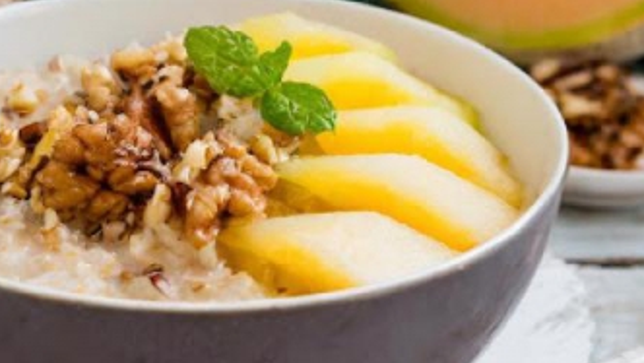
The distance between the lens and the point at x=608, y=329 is 597mm.
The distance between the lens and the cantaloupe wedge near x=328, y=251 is 494mm.
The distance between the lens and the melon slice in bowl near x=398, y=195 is 514mm.
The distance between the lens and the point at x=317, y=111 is 528mm.
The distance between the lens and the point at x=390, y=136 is 536mm.
